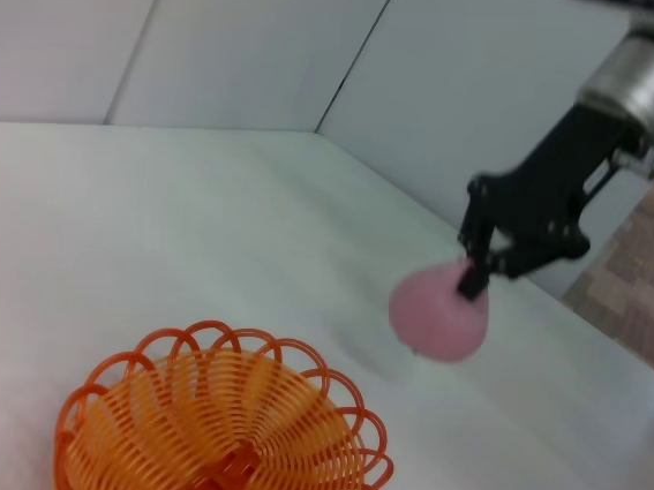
how far is the spot at 143,127 from the spot at 440,85 in real life
Use mm. No need to be exact.
Answer: 389
how far is the spot at 324,415 from the spot at 475,17 in real life
Use mm. No need to be exact.
Answer: 645
how far is the spot at 88,280 from the spot at 150,428 in real life
Use mm. No need to be exact.
Answer: 133
Which is farther from the spot the photo was taken from, the spot at 143,127 or the spot at 475,17?
Answer: spot at 475,17
Tell me the distance from the camera to the spot at 440,85. Use mm. No need to be exact.
Answer: 870
